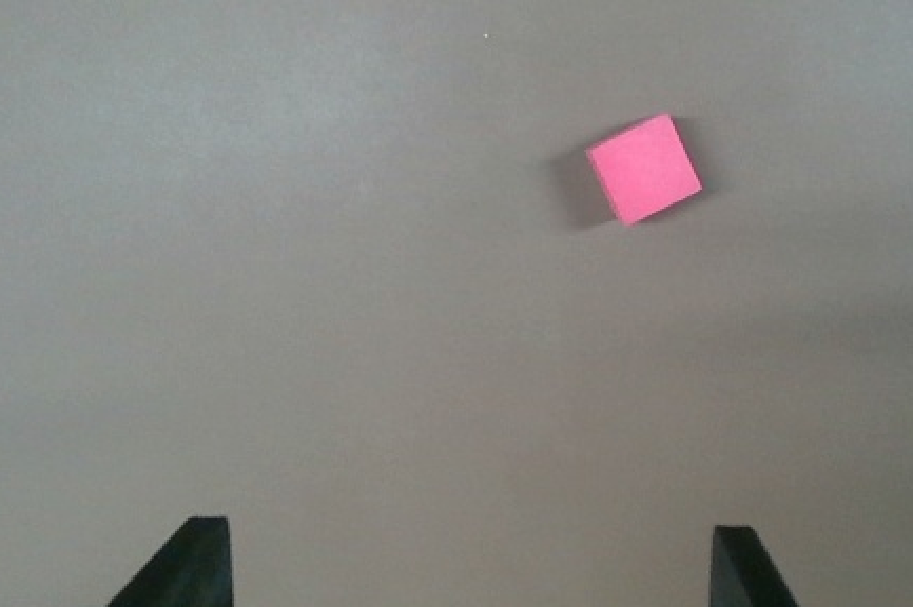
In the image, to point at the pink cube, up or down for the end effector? up
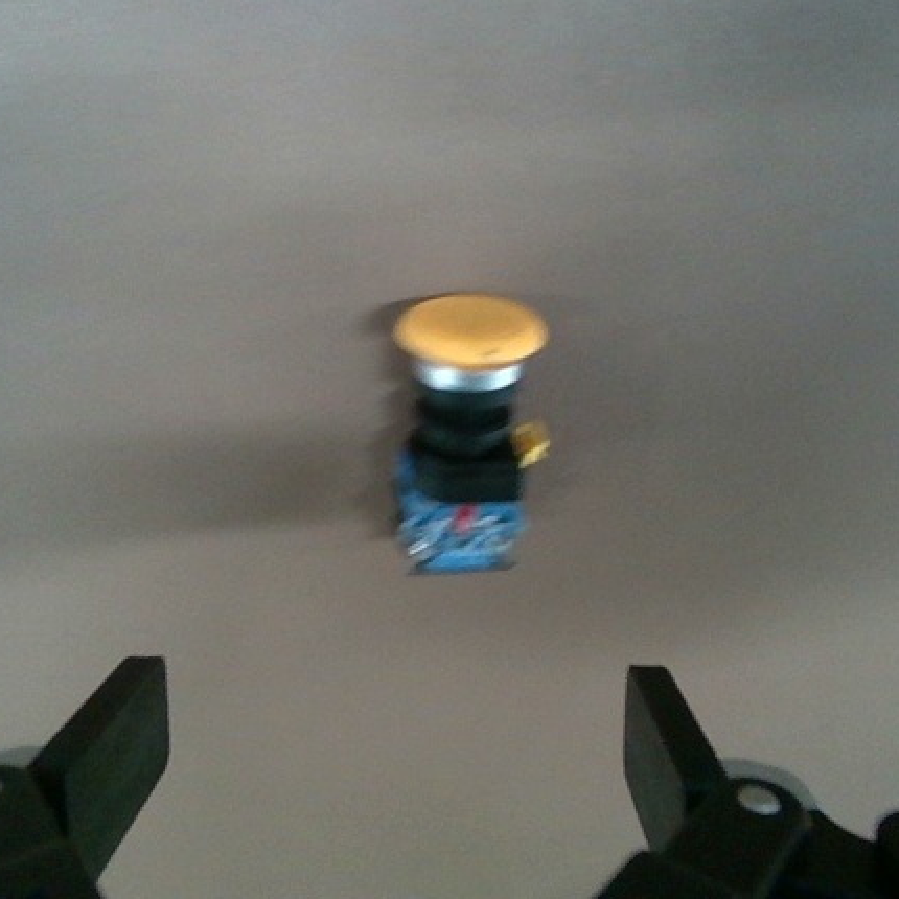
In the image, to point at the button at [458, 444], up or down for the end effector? up
